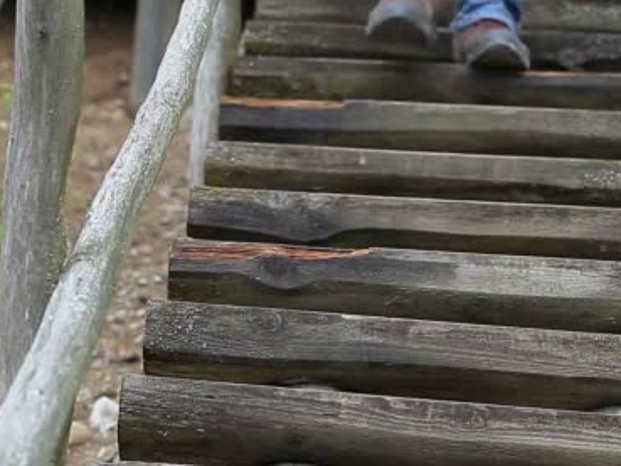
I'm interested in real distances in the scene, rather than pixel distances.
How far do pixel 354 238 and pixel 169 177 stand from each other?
305cm

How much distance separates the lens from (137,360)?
4.38 metres

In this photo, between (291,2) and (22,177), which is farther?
(291,2)

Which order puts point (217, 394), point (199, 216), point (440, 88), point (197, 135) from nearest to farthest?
point (217, 394) → point (199, 216) → point (440, 88) → point (197, 135)

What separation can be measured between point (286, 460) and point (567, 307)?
2.32ft

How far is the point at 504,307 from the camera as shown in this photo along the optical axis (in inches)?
99.3

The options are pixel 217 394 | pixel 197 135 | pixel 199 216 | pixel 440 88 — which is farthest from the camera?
pixel 197 135

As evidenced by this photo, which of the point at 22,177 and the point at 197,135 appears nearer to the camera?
the point at 22,177

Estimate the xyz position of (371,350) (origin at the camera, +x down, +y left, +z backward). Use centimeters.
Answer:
(24, -12, -238)

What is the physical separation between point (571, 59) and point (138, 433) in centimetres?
186

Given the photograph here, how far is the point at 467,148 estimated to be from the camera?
315cm

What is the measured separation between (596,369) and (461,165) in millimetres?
804

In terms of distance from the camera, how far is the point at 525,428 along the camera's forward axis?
220 cm

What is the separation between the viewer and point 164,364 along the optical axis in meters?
2.39

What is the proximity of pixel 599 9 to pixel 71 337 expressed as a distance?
2549mm

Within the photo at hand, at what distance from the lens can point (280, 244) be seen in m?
2.70

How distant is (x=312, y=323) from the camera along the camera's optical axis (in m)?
2.42

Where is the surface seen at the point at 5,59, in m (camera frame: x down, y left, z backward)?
(-0.90, 1.59, -6.32)

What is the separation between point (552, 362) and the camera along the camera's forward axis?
2357 mm

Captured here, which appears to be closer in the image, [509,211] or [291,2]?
[509,211]

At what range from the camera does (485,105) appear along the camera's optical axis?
3.29 m

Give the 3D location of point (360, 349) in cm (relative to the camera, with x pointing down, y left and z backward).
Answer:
(23, -10, -238)

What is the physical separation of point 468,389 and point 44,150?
954 mm
